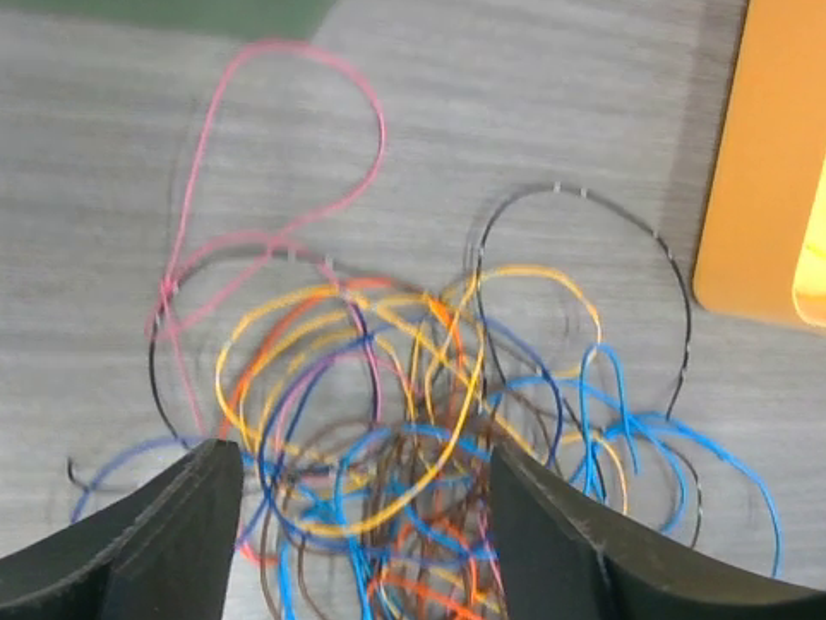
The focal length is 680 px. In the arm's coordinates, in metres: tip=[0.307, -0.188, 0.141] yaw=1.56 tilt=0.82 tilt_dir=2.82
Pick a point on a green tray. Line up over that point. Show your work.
Green tray: at (249, 0)
Where the gripper would land: (265, 391)
Offset right in the image: about -0.011 m
Offset up in the image: about 0.128 m
Image right, in the arm's axes = (cos(yaw), sin(yaw)) = (cos(1.56), sin(1.56)) = (0.011, 1.000)
Image up, in the arm's axes = (-sin(yaw), cos(yaw)) = (-1.000, 0.011)
Move = offset right * image right + offset up * image up = -0.011 * (0.011, 1.000) + 0.128 * (-1.000, 0.011) = (-0.128, -0.010) m
Goal = tip + move = (0.307, -0.188) + (-0.128, -0.010) = (0.179, -0.198) m
Distance to move = sqrt((-0.128)^2 + (-0.010)^2) = 0.128 m
Lined up to begin with (within 0.02 m)? 0.128 >= 0.02, so no
